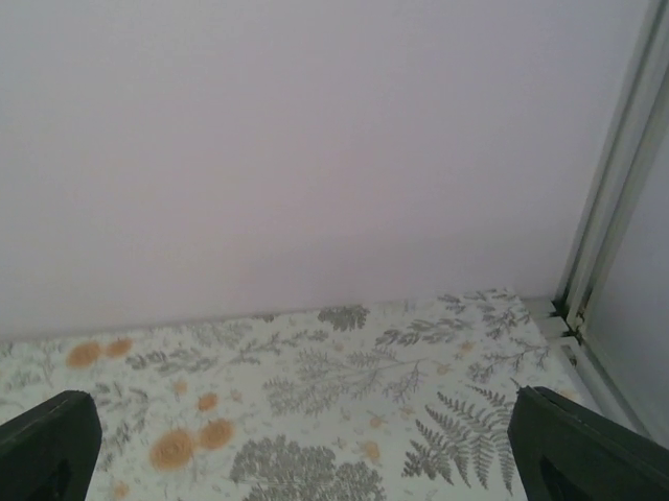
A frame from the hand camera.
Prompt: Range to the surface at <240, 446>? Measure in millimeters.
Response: 394

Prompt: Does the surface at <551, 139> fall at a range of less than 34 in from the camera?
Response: yes

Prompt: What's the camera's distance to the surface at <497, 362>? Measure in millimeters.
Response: 454

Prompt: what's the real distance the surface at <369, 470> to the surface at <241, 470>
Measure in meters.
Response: 0.108

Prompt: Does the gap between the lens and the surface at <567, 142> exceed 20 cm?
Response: yes

